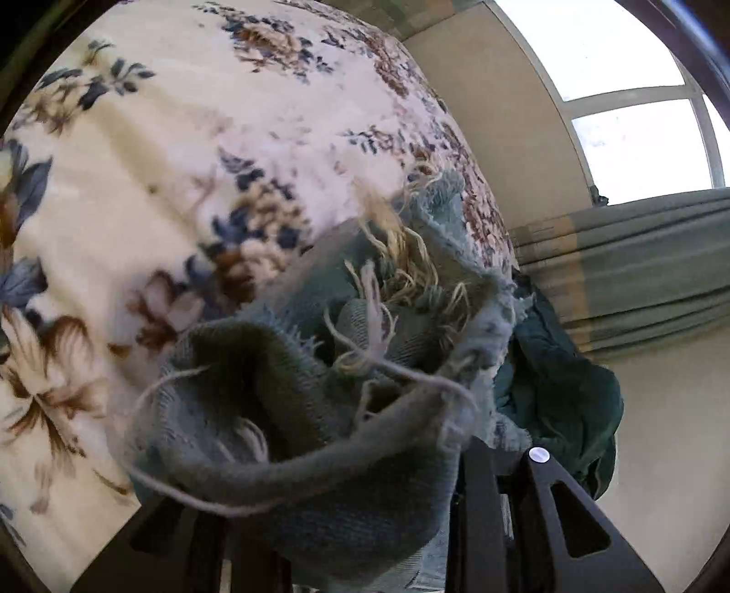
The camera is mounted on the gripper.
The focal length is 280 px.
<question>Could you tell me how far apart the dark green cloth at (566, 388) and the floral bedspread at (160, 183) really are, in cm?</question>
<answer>86.8 centimeters</answer>
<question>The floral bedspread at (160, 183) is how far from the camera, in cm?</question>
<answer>16.3 centimeters</answer>
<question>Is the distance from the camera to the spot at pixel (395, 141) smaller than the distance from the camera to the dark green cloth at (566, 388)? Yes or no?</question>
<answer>yes</answer>
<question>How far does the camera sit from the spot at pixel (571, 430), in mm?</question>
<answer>521 millimeters</answer>
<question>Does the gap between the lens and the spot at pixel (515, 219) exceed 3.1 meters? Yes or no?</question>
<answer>no</answer>
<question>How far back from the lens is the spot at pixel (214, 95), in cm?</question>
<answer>20.2 centimeters</answer>
